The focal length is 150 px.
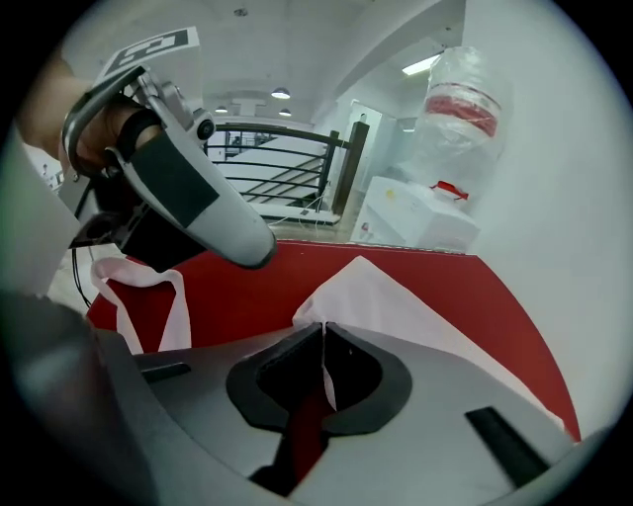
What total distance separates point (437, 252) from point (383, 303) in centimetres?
24.3

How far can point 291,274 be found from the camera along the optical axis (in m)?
0.155

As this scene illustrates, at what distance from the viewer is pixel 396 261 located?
0.215 metres

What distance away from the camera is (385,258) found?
216 millimetres

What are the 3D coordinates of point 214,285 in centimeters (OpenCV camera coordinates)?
(-10.5, 3.2, 12.4)

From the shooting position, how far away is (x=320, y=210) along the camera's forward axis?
205.7 centimetres

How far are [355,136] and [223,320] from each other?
1904 millimetres

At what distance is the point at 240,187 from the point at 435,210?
3.102 meters

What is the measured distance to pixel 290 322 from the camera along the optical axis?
123 mm

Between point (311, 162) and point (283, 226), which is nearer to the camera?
point (283, 226)

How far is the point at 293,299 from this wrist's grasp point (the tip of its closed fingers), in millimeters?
35

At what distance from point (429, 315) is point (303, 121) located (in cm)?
567.7

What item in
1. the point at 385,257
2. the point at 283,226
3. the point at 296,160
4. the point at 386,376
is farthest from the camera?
the point at 296,160

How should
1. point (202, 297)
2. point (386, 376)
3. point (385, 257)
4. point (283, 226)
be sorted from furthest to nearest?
1. point (283, 226)
2. point (385, 257)
3. point (202, 297)
4. point (386, 376)

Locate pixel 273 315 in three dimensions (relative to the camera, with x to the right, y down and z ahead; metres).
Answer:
(-0.042, 0.054, 0.118)

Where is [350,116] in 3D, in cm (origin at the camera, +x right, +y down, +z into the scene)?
(66.2, -323.9, 279.8)

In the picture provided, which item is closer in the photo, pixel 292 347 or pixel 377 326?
pixel 292 347

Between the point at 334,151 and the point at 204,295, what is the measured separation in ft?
6.466

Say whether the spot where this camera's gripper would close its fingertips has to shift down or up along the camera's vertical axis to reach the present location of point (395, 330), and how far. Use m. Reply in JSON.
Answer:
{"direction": "down", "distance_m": 0.022}

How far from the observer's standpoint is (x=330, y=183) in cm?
196.2

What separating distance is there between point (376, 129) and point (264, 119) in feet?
11.595

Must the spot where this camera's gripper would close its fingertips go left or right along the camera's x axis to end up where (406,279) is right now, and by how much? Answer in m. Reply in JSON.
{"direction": "right", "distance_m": 0.122}

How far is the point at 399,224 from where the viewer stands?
347mm

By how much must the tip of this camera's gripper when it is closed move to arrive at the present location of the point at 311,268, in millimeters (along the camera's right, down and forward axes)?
(-6, -34, 61)

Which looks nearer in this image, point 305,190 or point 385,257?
point 385,257

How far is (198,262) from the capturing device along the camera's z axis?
0.136 metres

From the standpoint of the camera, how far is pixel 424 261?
236mm
